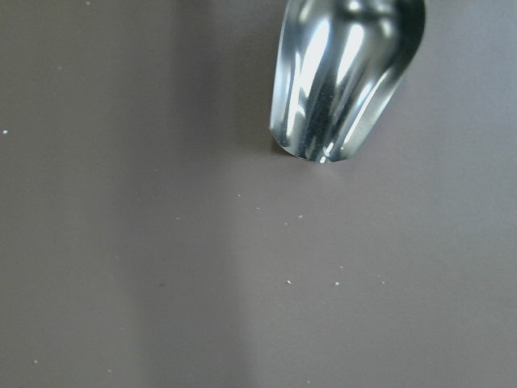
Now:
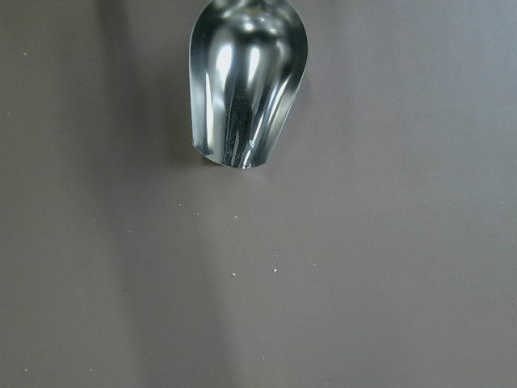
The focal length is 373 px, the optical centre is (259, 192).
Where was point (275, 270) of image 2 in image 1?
[336, 283]
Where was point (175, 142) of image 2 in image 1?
[244, 124]
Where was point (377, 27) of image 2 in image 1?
[491, 24]
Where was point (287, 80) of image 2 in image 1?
[390, 66]
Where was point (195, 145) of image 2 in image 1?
[273, 132]
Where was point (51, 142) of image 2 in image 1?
[103, 105]
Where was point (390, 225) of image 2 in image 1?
[475, 249]
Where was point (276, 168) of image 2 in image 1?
[355, 168]
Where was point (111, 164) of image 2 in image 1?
[167, 139]
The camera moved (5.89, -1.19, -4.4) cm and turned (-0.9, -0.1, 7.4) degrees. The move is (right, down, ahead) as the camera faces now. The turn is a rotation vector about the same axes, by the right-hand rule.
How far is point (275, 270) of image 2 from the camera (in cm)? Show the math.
Same point in image 1: (336, 283)
Lens distortion: small
With the camera's turn undone = (336, 283) rotated by (0.9, 0.1, -7.4) degrees = (347, 266)
Disparity in x = 347 - 275 = 72 px
Pixels from centre = 347 - 259 = 88 px
Depth = (focal length * move right - pixels from centre * move ahead) / disparity = (373 * 5.89 - 88 * (-4.4)) / 72 = (2196.97 - (-387.2)) / 72 = 2584.17 / 72 = 35.9 cm
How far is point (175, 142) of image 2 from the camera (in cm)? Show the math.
Same point in image 1: (244, 124)
Lens distortion: small
With the camera's turn undone = (244, 124) rotated by (0.9, 0.1, -7.4) degrees = (236, 120)
Disparity in x = 236 - 175 = 61 px
Pixels from centre = 236 - 259 = -23 px
Depth = (focal length * move right - pixels from centre * move ahead) / disparity = (373 * 5.89 - (-23) * (-4.4)) / 61 = (2196.97 - 101.2) / 61 = 2095.77 / 61 = 34.4 cm
